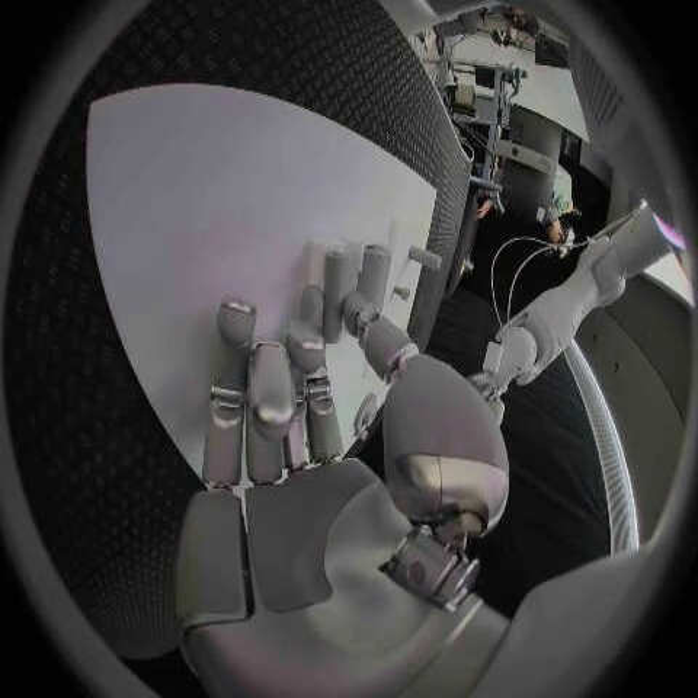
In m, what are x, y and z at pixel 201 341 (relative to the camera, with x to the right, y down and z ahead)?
(-0.075, -0.003, 0.086)

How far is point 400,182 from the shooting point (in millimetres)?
177

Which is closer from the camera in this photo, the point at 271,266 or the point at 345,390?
the point at 271,266

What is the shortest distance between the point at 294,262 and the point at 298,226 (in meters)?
0.019

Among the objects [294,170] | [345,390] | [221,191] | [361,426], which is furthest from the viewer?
[361,426]

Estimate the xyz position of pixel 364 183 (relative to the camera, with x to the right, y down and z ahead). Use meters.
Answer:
(0.017, -0.107, 0.138)

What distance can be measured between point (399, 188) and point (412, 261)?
107 mm

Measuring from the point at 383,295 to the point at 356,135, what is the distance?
0.106m

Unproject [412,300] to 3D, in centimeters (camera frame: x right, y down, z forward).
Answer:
(13.2, -7.3, 35.6)

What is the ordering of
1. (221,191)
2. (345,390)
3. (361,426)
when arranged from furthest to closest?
(361,426) > (345,390) > (221,191)

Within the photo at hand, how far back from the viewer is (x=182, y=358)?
80mm

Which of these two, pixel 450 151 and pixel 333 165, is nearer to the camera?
pixel 333 165

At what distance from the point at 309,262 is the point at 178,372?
0.321 ft

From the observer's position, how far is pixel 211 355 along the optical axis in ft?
0.309

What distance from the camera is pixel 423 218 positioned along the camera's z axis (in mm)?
261

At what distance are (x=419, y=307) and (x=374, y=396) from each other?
20.2 centimetres

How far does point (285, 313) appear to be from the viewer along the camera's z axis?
0.129m

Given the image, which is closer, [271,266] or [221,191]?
[221,191]

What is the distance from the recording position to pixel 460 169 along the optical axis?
35.7cm

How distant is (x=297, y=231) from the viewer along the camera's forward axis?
0.111 m

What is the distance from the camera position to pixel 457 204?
434 mm

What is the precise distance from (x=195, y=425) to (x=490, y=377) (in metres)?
0.454

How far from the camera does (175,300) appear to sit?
6.9 centimetres
